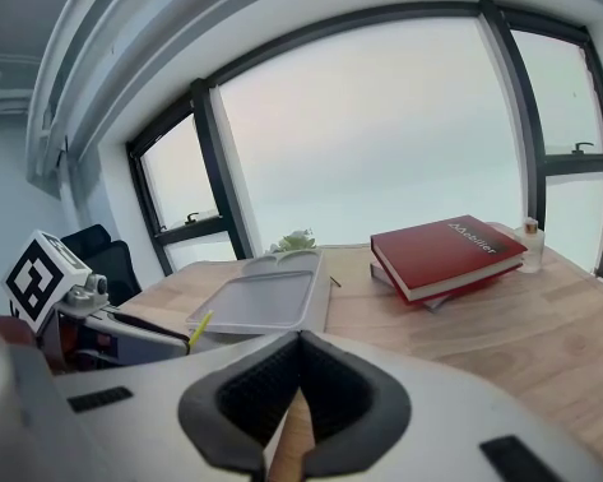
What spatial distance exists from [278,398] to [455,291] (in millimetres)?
293

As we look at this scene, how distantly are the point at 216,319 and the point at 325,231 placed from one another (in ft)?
2.710

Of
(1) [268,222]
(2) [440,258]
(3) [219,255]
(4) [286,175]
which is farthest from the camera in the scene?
(3) [219,255]

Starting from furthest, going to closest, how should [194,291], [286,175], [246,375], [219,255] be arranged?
[219,255] > [286,175] > [194,291] > [246,375]

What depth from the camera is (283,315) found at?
24.0 cm

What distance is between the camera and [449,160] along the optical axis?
727mm

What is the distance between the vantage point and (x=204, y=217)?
122.6 cm

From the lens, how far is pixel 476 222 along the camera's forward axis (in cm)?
32.3

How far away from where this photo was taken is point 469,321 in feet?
0.703

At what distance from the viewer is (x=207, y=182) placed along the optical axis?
1.134m

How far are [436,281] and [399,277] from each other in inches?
2.06

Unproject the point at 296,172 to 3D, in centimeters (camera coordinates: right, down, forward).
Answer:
(-2.7, -35.6, 96.9)

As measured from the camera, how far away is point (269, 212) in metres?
1.092

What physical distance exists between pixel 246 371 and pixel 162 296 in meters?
0.721

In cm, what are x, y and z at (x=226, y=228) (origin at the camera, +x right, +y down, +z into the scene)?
(-44.7, -7.2, 110.0)

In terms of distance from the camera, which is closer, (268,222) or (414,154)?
(414,154)

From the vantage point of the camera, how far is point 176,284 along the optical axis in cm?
67.7

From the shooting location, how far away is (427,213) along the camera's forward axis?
0.841m

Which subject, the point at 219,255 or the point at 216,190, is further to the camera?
the point at 219,255

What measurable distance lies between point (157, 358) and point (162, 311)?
0.447 meters

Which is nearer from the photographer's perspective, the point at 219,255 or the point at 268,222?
the point at 268,222

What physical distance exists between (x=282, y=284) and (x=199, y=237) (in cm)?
117.0

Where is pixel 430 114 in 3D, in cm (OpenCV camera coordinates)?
(58.8, -58.0, 68.7)
